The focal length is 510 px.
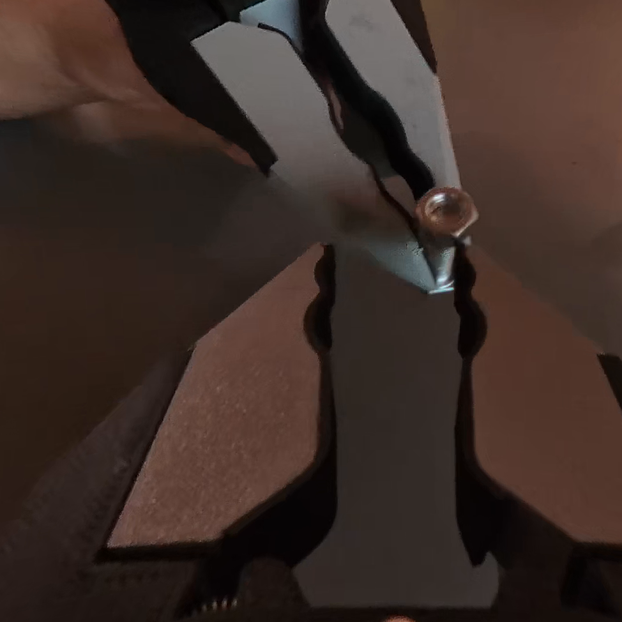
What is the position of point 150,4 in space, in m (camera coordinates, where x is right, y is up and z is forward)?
(-0.043, 0.087, 0.153)

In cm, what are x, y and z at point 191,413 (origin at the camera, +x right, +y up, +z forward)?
(-1.8, -1.6, 8.6)

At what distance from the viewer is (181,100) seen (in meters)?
0.152

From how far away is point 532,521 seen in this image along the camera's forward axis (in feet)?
0.206

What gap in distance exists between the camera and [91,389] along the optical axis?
0.752ft

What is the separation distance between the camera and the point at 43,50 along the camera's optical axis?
0.772 ft

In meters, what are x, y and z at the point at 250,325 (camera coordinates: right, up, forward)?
(-0.011, -0.003, 0.105)

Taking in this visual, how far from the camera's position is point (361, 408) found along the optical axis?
209 millimetres

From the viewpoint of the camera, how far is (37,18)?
0.747ft

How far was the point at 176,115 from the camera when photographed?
294 millimetres

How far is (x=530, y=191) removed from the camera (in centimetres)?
24.3

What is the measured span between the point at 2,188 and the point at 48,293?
71 mm

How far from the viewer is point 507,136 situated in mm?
261
